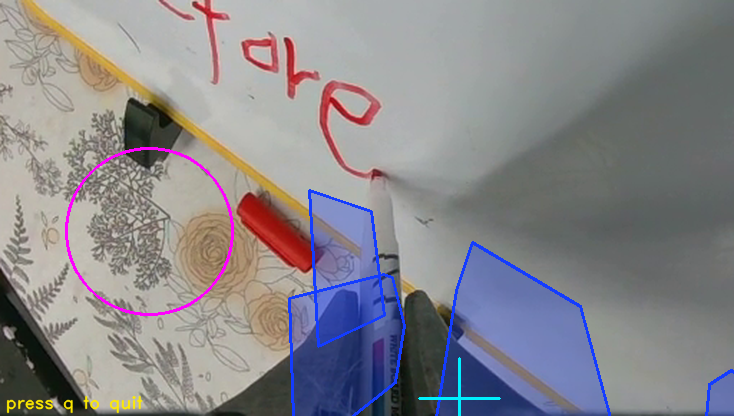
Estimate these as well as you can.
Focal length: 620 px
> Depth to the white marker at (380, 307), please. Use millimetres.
roughly 132 millimetres
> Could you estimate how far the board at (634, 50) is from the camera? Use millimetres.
roughly 120 millimetres
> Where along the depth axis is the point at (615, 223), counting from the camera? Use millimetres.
roughly 155 millimetres
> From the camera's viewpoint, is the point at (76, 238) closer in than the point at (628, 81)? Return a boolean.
false
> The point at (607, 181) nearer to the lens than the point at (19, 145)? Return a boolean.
true
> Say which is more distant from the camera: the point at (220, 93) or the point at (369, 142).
the point at (220, 93)
